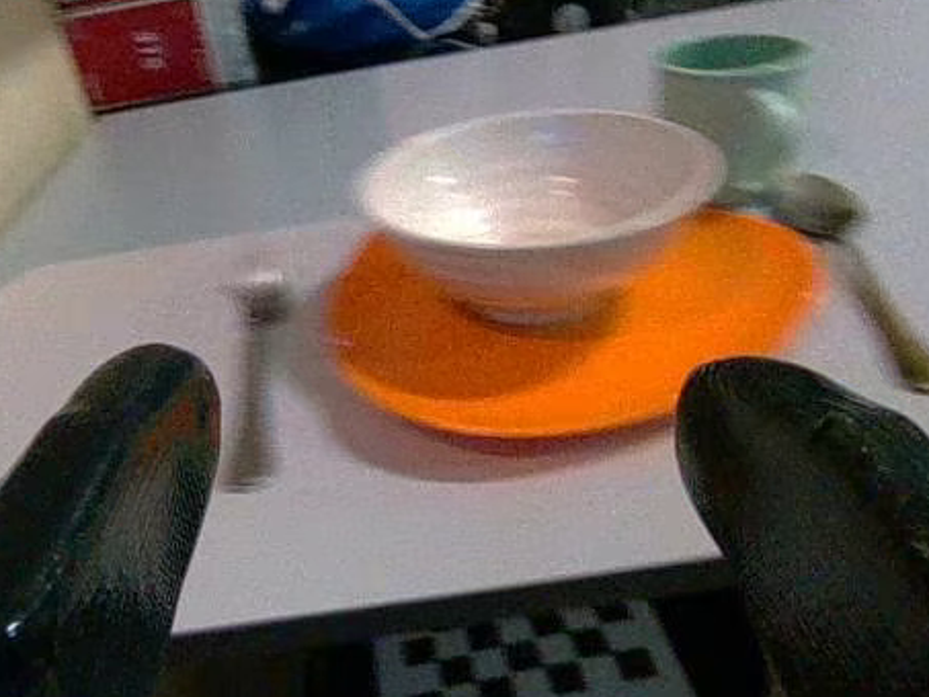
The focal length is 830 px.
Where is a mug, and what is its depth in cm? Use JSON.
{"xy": [735, 89], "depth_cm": 41.0}
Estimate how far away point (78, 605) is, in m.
0.061
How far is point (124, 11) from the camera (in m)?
0.836
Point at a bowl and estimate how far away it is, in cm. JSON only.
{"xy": [534, 212], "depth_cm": 40.7}
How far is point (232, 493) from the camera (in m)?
0.318
